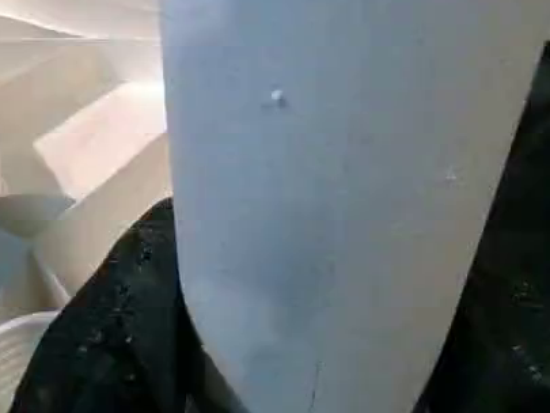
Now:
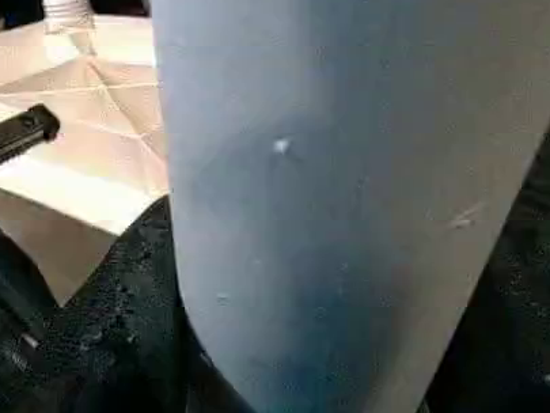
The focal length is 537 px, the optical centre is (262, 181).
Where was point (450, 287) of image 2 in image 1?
on the gripper
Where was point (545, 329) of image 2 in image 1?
on the gripper
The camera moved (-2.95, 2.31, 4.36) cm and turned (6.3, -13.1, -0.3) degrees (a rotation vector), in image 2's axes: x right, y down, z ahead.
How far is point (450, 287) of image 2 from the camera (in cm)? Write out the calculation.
Match in image 1: it moves with the camera, so can't triangulate
Estimated depth: about 6.2 cm
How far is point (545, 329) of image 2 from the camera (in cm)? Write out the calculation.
Match in image 1: it moves with the camera, so can't triangulate
Estimated depth: about 6.4 cm
